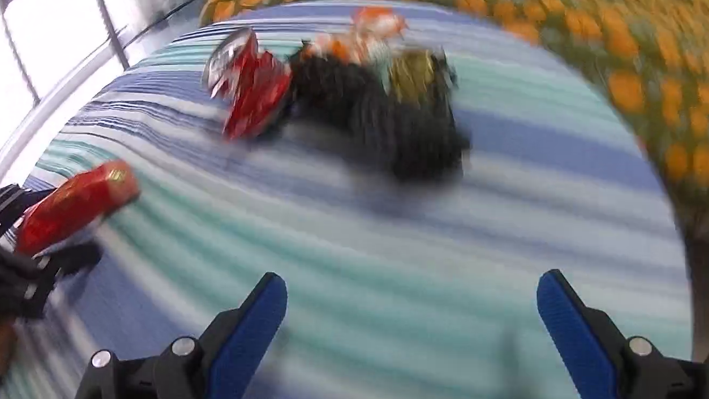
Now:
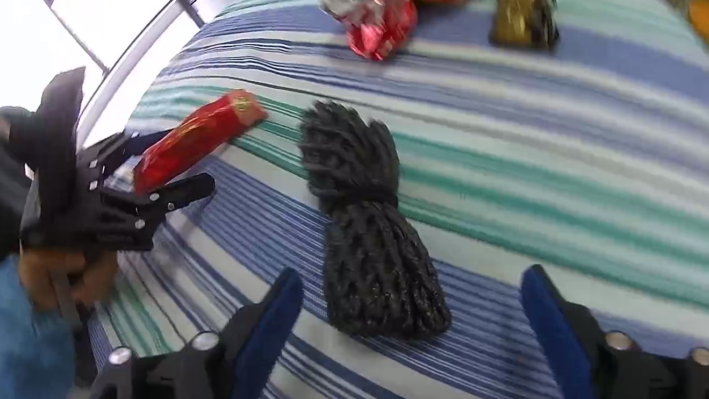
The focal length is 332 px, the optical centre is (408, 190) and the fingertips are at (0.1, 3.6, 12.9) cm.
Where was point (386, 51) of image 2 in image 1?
[254, 135]
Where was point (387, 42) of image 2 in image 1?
[255, 124]
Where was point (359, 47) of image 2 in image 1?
[232, 128]
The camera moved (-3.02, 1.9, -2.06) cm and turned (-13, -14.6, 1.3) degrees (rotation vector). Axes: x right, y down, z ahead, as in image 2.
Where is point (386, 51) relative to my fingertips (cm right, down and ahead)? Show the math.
Match in image 1: (254, 135)
Lens distortion: too large to triangulate
Estimated depth ~ 22.7 cm
Right of the camera ~ -1.6 cm
Down from the camera ~ -10.1 cm
From the fingertips = (right, down, depth) - fingertips = (-1.6, -10.1, 22.7) - (0.1, 3.6, 12.9) = (-1.7, -13.7, 9.8) cm
Between the fingers? no
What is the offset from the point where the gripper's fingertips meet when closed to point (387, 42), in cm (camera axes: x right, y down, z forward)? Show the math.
Match in image 1: (255, 124)
Lens distortion: too large to triangulate
Estimated depth ~ 22.2 cm
Right of the camera ~ -1.5 cm
Down from the camera ~ -10.7 cm
From the fingertips = (right, down, depth) - fingertips = (-1.5, -10.7, 22.2) - (0.1, 3.6, 12.9) = (-1.6, -14.3, 9.3) cm
Between the fingers? no
